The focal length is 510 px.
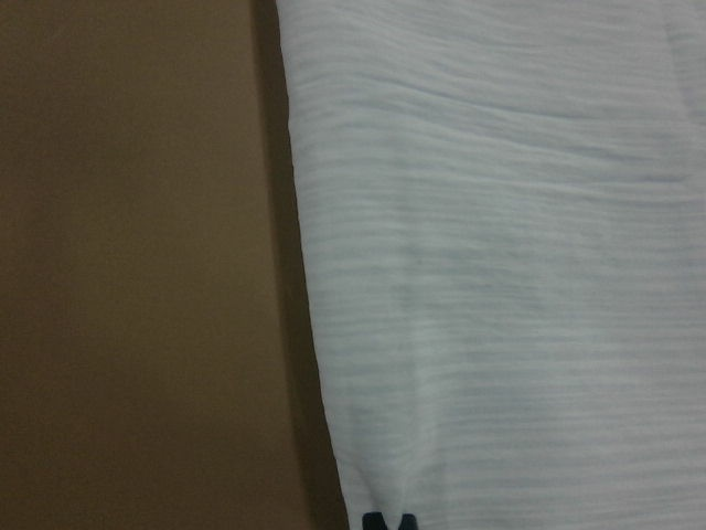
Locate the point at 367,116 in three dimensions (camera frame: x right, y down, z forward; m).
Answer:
(0.005, -0.052, 0.175)

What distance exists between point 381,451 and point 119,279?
0.316 feet

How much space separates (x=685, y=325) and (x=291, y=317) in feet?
0.475

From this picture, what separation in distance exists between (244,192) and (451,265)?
0.075m

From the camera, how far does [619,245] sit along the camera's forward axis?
0.190 m

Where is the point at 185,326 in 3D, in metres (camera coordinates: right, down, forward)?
(-0.053, 0.018, 0.161)

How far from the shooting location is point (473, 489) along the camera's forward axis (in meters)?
0.165

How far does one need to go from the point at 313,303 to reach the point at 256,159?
5.3cm

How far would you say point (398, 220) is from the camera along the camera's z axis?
0.565 ft

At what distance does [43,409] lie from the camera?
15.2 centimetres

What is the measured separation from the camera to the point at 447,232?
179 mm

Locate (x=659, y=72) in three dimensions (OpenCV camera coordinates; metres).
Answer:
(0.123, -0.079, 0.205)

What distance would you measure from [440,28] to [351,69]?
0.140 feet

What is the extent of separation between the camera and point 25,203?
0.160 meters

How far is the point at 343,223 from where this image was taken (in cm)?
16.7

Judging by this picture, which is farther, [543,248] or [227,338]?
[543,248]

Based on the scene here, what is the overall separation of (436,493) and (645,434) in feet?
0.262

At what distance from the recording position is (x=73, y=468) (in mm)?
151

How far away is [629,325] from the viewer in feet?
0.611
